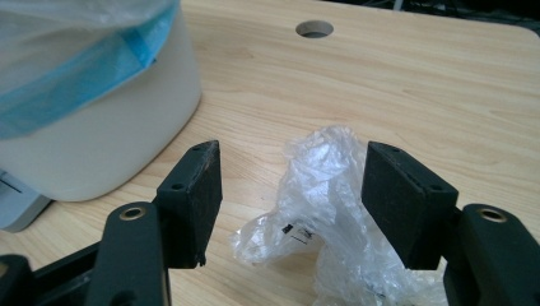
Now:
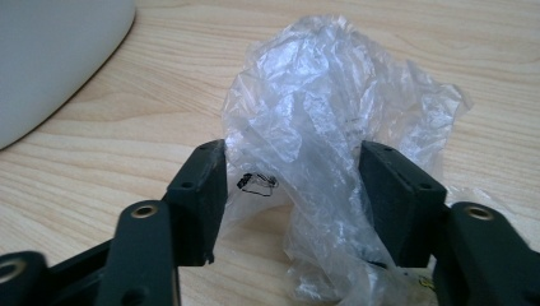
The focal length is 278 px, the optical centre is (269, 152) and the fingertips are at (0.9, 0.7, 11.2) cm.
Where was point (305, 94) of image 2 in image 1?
[336, 181]
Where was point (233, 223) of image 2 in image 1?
[279, 259]
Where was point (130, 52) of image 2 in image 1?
[197, 126]
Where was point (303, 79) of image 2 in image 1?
[335, 171]
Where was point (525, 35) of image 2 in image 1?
[486, 142]
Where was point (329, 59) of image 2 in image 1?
[349, 159]
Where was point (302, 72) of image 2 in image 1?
[333, 165]
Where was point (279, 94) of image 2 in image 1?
[320, 179]
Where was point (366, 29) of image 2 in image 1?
[374, 127]
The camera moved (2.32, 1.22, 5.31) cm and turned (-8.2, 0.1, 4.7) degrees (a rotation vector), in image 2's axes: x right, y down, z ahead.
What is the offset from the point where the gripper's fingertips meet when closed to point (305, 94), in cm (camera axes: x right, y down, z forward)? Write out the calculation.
Match in image 1: (336, 181)
Lens distortion: small
Without the rotation = (336, 181) rotated by (8.2, -0.1, -4.7) degrees = (336, 136)
Parallax in y = 136 - 94 = 42 px
Pixels from centre = 136 - 152 = -16 px
Depth = (focal length * move down - pixels from centre * move ahead) / parallax = (278 * 1.22 - (-16) * 5.31) / 42 = (339.16 - (-84.96)) / 42 = 424.12 / 42 = 10.1 cm
Right of the camera = (x - centre x) * depth / focal length = (305 - 269) * 10.1 / 278 = 1.3 cm
Down from the camera = (y - centre y) * depth / focal length = (94 - 152) * 10.1 / 278 = -2.1 cm
From the fingertips = (right, down, depth) - fingertips = (1.3, -2.1, 10.1) - (0.9, 0.7, 11.2) = (0.4, -2.8, -1.1) cm
Between the fingers? no
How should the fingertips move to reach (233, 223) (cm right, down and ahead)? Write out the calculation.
Match in image 1: (279, 259)
Lens distortion: small
Without the rotation = (279, 259) rotated by (8.2, -0.1, -4.7) degrees = (285, 214)
Parallax in x = 285 - 233 = 52 px
Pixels from centre = 285 - 269 = 16 px
Depth = (focal length * move right - pixels from centre * move ahead) / parallax = (278 * 2.32 - 16 * 5.31) / 52 = (644.96 - 84.96) / 52 = 560 / 52 = 10.8 cm
Right of the camera = (x - centre x) * depth / focal length = (233 - 269) * 10.8 / 278 = -1.4 cm
Down from the camera = (y - centre y) * depth / focal length = (223 - 152) * 10.8 / 278 = 2.8 cm
From the fingertips = (right, down, depth) - fingertips = (-1.4, 2.8, 10.8) - (0.9, 0.7, 11.2) = (-2.3, 2.1, -0.4) cm
Between the fingers? no
